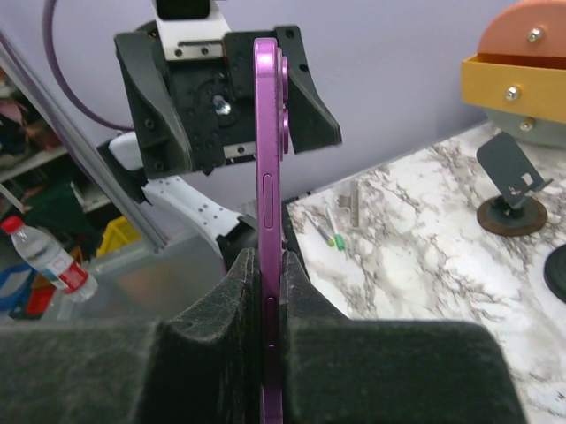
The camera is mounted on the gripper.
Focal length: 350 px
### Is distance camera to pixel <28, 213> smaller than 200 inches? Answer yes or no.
Yes.

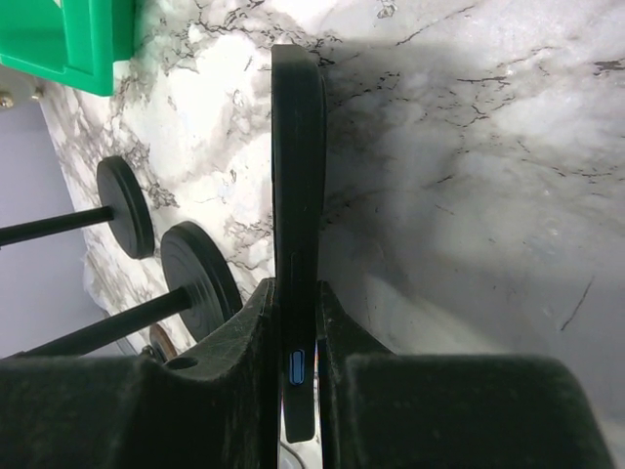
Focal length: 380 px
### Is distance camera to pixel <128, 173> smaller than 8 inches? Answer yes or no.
No.

